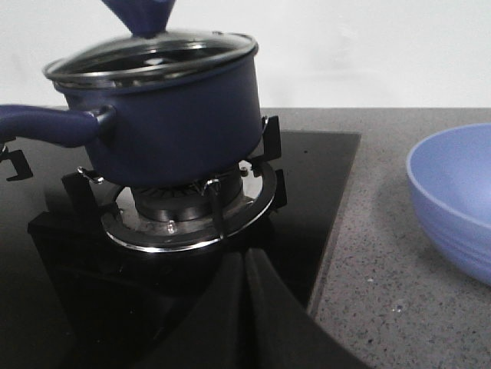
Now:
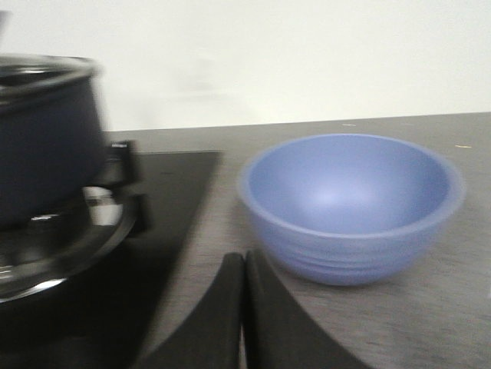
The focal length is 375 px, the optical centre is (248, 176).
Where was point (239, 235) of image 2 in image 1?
[386, 224]
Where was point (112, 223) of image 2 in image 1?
[254, 194]
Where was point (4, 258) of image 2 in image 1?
[167, 214]
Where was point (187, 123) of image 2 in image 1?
[322, 102]
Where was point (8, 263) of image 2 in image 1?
[171, 218]
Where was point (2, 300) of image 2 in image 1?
[167, 250]
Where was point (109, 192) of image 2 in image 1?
[250, 165]
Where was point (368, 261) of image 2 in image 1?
out of view
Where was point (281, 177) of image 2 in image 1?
[445, 166]
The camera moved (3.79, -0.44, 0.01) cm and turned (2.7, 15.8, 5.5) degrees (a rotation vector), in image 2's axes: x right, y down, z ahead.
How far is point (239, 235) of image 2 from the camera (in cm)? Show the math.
In image 1: (386, 224)
Lens distortion: small
Without the rotation = (386, 224) rotated by (-2.7, -15.8, -5.5) degrees = (282, 231)
Parallax in x = 282 - 239 = 43 px
Pixels from centre = 282 - 248 = 34 px
Depth = (focal length * move right - pixels from centre * move ahead) / parallax = (375 * 3.79 - 34 * 0.01) / 43 = (1421.25 - 0.34) / 43 = 1420.91 / 43 = 33.0 cm
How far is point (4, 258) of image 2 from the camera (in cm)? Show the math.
In image 1: (167, 214)
Lens distortion: small
Without the rotation = (167, 214) rotated by (-2.7, -15.8, -5.5) degrees = (53, 251)
Parallax in x = 53 - 4 = 49 px
Pixels from centre = 53 - 248 = -195 px
Depth = (focal length * move right - pixels from centre * move ahead) / parallax = (375 * 3.79 - (-195) * 0.01) / 49 = (1421.25 - (-1.95)) / 49 = 1423.2 / 49 = 29.0 cm
